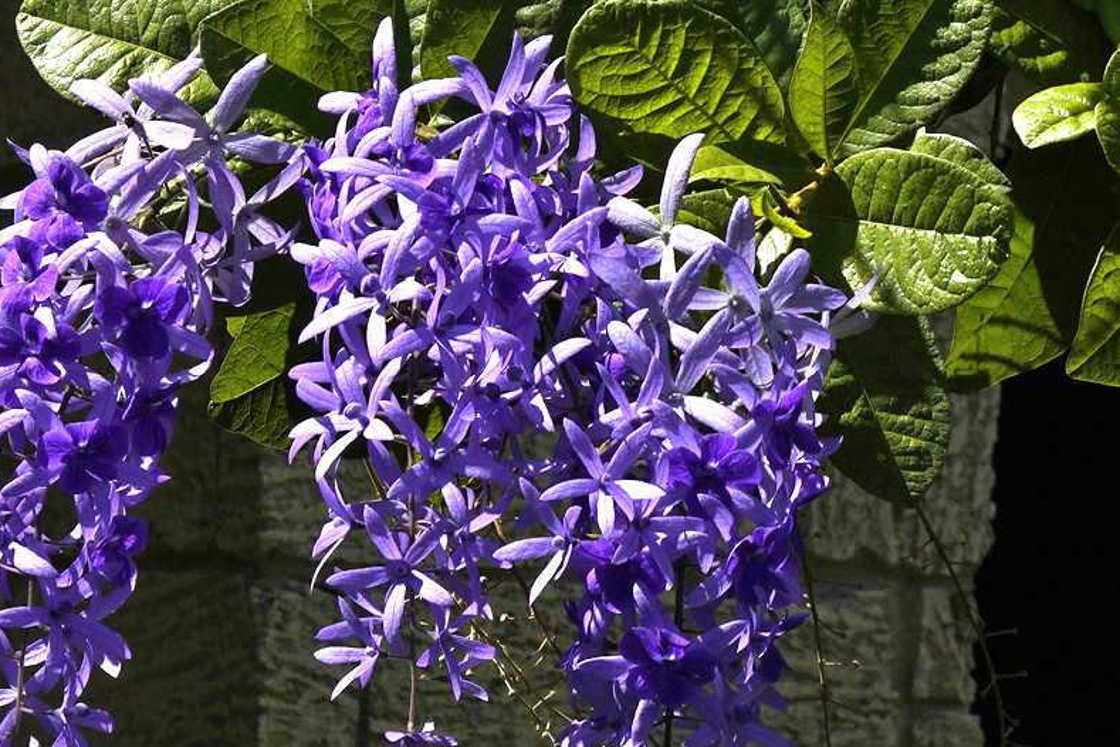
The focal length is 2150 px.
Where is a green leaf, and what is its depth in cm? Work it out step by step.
Position in the image: (909, 229)
Edge pixels: (805, 213), (1007, 244)
Apparent size = sqrt((1007 - 805)^2 + (244 - 213)^2) = 204 px
Real size: about 8.5 cm
Depth = focal length * real size / apparent size = 2150 * 8.5 / 204 = 89.6 cm
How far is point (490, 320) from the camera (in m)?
0.860
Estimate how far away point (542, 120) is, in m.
0.873
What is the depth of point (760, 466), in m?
0.831
